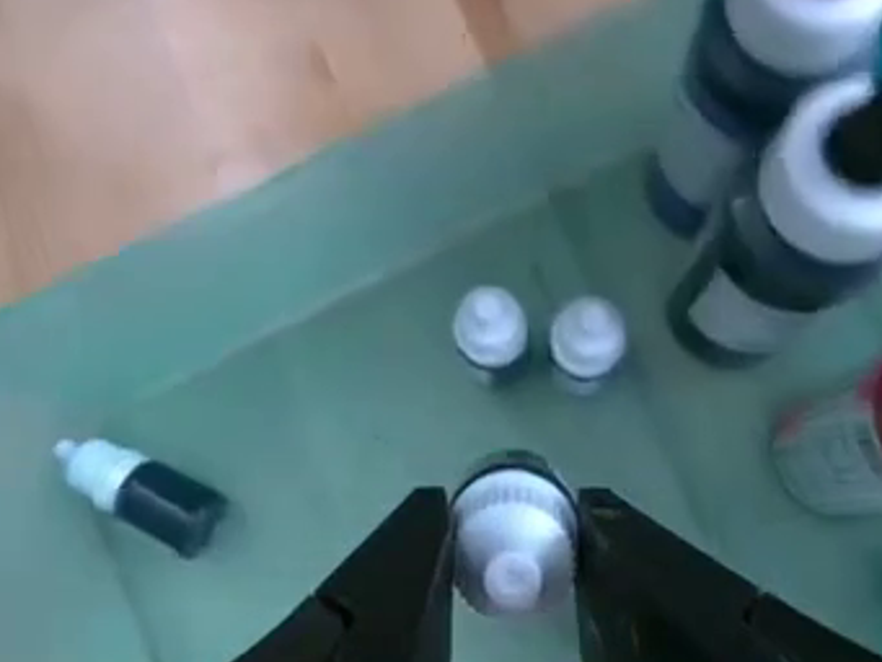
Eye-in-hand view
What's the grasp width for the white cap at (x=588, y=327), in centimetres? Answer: 1.6 centimetres.
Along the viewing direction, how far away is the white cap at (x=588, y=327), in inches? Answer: 7.4 inches.
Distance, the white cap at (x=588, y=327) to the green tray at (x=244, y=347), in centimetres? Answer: 10.5 centimetres.
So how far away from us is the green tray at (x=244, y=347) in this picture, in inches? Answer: 9.5 inches.
